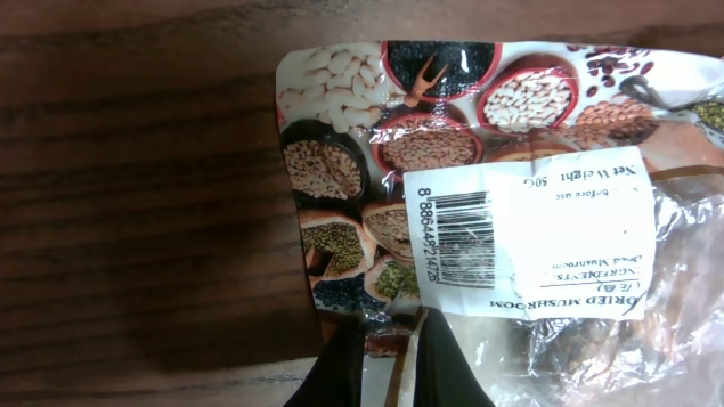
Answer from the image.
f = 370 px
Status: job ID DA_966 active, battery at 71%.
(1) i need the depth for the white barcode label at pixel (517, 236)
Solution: 9cm
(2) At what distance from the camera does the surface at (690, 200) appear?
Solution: 9cm
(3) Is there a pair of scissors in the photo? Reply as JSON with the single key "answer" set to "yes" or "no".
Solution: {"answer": "no"}
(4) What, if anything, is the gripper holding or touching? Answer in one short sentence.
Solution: The gripper's dark fingers appear to be at the edge of a plastic food packet.
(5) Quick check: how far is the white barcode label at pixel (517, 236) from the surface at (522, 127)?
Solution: 3cm
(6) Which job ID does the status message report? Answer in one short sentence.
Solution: The job ID is DA_966.
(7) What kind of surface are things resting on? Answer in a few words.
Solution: A dark brown wooden surface
